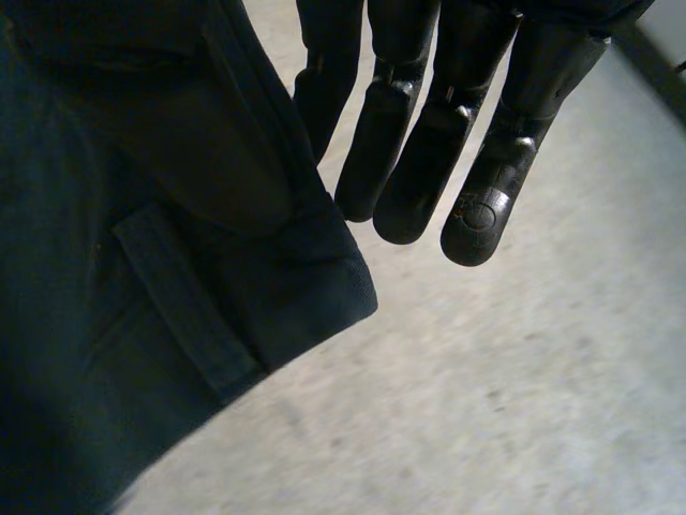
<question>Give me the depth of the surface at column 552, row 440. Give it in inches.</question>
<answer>About 25.0 inches.</answer>
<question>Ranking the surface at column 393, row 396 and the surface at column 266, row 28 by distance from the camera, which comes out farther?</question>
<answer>The surface at column 266, row 28.</answer>
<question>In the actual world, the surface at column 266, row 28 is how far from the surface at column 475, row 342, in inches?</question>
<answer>About 24.7 inches.</answer>
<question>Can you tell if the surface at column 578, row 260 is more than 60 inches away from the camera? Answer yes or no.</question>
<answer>No.</answer>
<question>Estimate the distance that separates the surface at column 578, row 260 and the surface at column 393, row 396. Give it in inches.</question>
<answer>About 17.1 inches.</answer>
